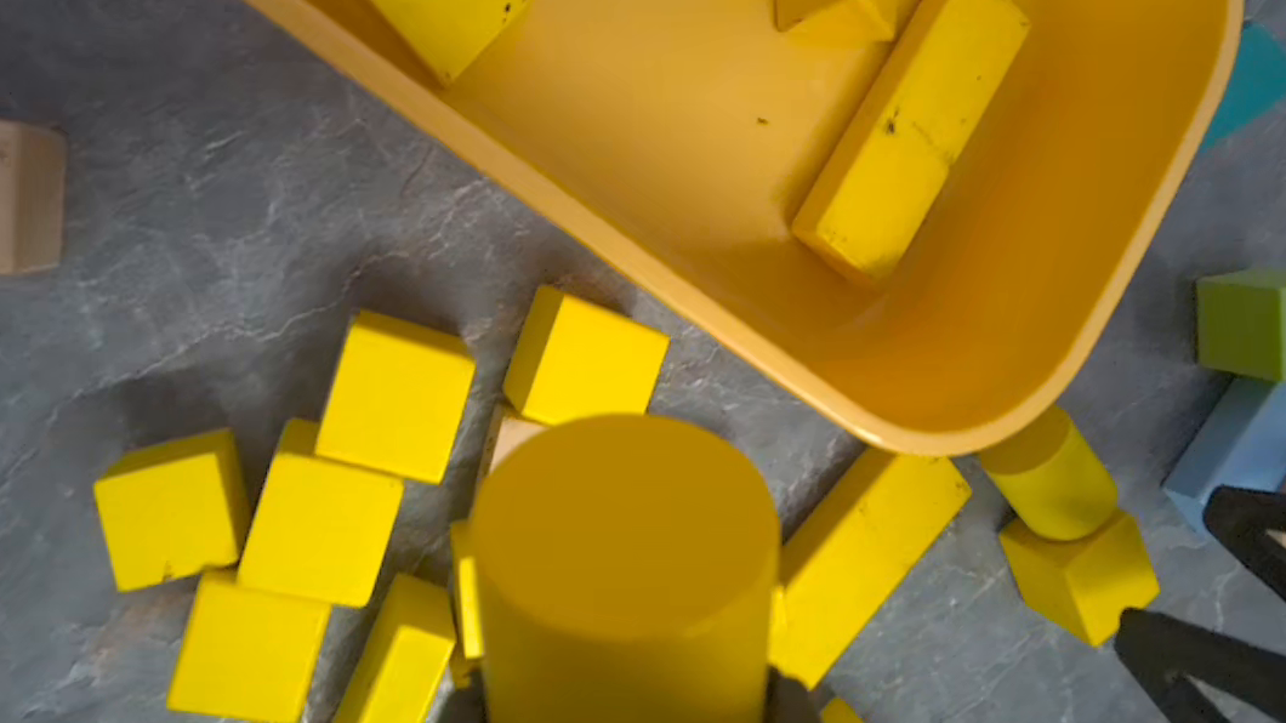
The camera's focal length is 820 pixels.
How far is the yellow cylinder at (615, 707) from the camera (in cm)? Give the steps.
Actual size ≈ 2.5 cm
Edge pixels: (488, 715), (763, 699)
Size in the image = sqrt((763 - 488)^2 + (715 - 699)^2) = 275 px
Depth = focal length * actual size / size in the image = 820 * 2.5 / 275 = 7.5 cm
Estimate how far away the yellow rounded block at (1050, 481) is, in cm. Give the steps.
Actual size ≈ 2.9 cm
Edge pixels: (1013, 508), (1093, 451)
Size in the image = sqrt((1093 - 1013)^2 + (508 - 451)^2) = 98 px
Depth = focal length * actual size / size in the image = 820 * 2.9 / 98 = 24.3 cm
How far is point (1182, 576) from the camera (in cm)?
30.5
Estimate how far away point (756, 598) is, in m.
0.069
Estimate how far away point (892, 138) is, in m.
0.234
